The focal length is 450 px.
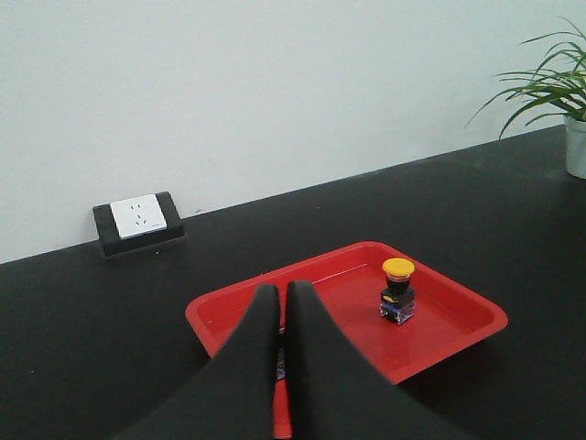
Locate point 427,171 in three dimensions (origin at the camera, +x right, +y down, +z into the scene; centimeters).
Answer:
(36.1, -7.2, 114.6)

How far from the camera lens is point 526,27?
130.1 cm

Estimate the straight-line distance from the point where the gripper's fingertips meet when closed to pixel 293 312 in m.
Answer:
0.022

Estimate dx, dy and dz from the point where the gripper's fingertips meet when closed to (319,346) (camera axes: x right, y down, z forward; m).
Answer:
(0.006, -0.003, -0.035)

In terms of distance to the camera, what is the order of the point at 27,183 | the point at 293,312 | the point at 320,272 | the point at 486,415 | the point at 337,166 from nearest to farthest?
the point at 293,312 < the point at 486,415 < the point at 320,272 < the point at 27,183 < the point at 337,166

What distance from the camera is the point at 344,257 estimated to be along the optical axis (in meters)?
0.706

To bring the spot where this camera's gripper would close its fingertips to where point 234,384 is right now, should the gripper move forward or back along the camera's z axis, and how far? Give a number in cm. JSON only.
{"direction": "back", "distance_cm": 4.8}

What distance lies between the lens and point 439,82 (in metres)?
1.200

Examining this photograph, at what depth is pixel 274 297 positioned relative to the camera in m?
0.106

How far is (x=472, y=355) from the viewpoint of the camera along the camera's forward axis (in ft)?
1.714

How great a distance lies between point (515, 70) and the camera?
132.6cm

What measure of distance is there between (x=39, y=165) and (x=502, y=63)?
47.38 inches

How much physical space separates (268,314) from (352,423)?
38mm

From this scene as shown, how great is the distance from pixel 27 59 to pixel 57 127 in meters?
0.119

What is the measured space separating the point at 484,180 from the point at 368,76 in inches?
14.37

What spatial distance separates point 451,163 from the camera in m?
1.191

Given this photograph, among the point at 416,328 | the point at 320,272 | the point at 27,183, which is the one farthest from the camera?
the point at 27,183

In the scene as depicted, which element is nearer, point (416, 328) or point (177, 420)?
point (177, 420)

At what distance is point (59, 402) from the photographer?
49.8 cm

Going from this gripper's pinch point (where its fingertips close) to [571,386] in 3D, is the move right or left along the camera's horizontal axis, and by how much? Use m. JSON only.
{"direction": "right", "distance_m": 0.298}

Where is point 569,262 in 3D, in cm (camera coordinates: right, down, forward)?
(43.4, 9.5, 69.7)

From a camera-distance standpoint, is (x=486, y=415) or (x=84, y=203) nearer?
(x=486, y=415)

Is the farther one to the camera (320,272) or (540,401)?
(320,272)

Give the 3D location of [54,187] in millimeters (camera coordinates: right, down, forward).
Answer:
(-420, -23, 830)

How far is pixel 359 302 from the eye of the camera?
2.062 feet

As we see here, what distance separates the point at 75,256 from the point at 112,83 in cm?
32.2

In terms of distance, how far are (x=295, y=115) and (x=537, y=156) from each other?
0.672 m
